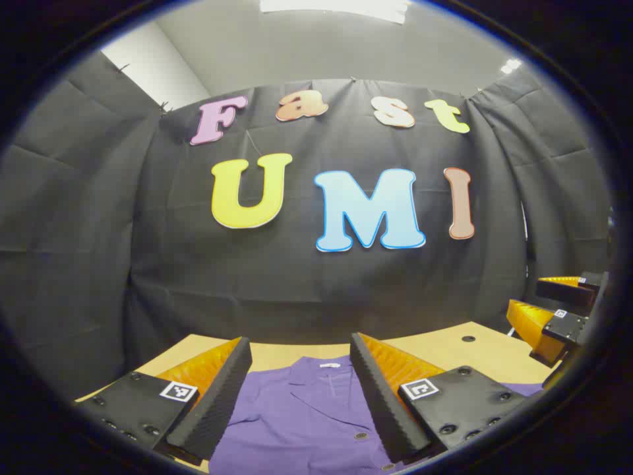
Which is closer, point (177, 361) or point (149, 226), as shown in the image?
point (177, 361)

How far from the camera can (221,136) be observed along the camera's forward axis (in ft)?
2.936

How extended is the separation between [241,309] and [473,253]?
1.033m

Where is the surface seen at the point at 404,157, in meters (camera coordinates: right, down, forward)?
(0.376, -0.382, 0.778)

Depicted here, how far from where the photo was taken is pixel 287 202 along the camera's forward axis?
2.624ft

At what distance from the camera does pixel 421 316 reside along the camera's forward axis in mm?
729

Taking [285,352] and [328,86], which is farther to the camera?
[328,86]

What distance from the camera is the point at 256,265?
772mm

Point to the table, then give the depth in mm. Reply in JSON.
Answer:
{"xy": [459, 346], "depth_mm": 478}

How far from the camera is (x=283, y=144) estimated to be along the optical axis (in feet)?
2.818

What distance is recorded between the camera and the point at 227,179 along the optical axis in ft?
2.734

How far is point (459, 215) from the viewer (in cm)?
73.9

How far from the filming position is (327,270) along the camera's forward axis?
744 millimetres

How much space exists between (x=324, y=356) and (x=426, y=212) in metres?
0.699

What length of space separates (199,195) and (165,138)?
61.6 cm

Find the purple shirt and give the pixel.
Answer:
(307, 415)

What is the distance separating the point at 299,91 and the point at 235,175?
2.232 ft

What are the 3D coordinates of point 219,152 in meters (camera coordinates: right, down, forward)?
(-0.461, -0.473, 0.869)

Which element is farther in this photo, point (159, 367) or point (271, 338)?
point (271, 338)
